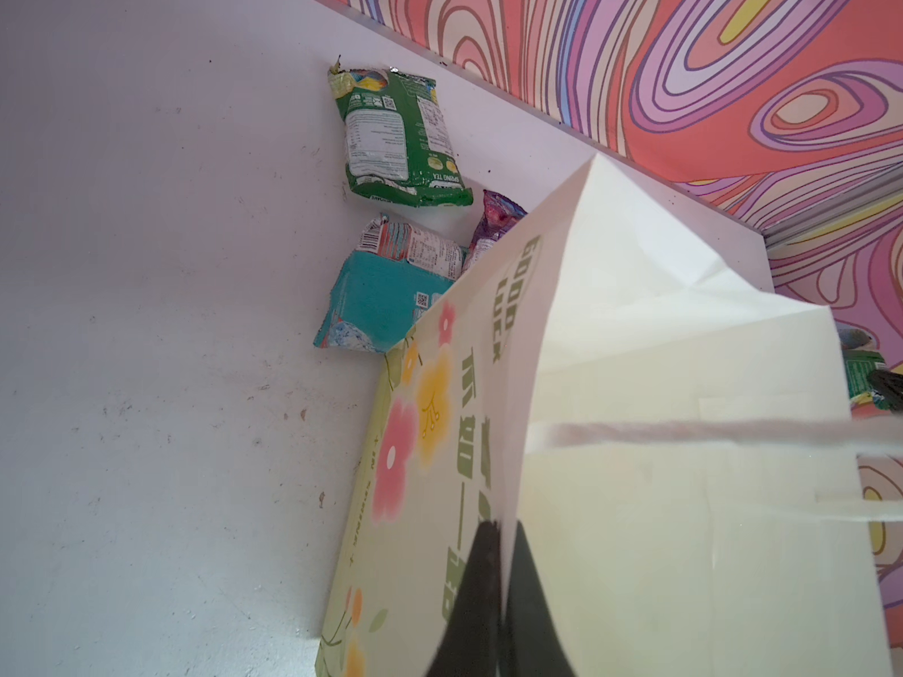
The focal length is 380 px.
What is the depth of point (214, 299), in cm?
29.6
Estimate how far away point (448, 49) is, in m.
0.495
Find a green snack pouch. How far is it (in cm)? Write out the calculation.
Location: (399, 153)
Edge pixels: (388, 71), (413, 205)
Span in the image = √((413 - 388)² + (205 - 71)²) = 136 px
Actual span ≈ 13.4 cm
Distance = focal length · actual span / span in the image = 380 · 13.4 / 136 = 37.4 cm
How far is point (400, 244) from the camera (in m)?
0.335
